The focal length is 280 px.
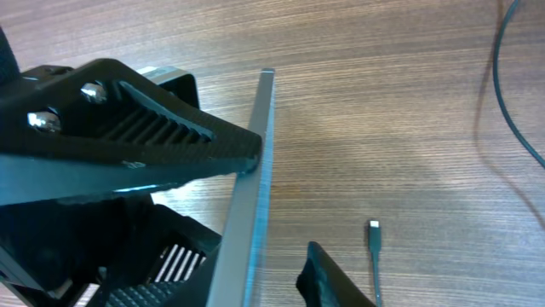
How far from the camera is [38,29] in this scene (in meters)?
0.415

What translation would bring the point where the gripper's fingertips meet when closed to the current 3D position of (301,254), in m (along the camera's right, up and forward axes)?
(0.035, -0.075, 0.203)

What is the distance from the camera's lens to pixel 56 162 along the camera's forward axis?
0.073 m

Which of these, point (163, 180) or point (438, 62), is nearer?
point (163, 180)

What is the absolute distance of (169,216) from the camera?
16.2cm

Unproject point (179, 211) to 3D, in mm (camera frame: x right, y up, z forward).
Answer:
(-108, -69, 330)

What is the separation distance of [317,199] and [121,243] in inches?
8.03

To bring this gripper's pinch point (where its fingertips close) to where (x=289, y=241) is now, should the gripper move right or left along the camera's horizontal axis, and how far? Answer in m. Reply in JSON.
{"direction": "right", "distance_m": 0.021}

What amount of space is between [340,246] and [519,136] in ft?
0.697

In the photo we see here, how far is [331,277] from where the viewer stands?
67mm

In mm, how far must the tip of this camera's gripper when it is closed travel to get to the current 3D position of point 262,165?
31

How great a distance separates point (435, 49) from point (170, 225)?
1.062ft

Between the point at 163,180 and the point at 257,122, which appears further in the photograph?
the point at 257,122

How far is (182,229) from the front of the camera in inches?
6.11

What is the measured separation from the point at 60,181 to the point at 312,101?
27.6 cm

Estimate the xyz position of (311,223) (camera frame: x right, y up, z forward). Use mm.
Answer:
(45, -77, 301)

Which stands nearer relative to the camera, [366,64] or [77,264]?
[77,264]

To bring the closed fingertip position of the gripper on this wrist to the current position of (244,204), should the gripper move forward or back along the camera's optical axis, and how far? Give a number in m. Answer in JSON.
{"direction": "back", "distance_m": 0.020}

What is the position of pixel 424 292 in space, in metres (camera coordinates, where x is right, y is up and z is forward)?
(0.154, -0.138, 0.272)

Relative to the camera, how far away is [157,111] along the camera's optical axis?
101 millimetres

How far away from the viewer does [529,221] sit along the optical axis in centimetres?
26.5

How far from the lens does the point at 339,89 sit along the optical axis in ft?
1.041

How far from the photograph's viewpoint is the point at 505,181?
0.896 ft

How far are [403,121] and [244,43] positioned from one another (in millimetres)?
210

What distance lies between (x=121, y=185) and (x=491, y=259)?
0.332 metres

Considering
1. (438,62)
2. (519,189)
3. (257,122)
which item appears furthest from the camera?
(438,62)

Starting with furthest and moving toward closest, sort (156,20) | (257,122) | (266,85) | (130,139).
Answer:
(156,20), (266,85), (257,122), (130,139)
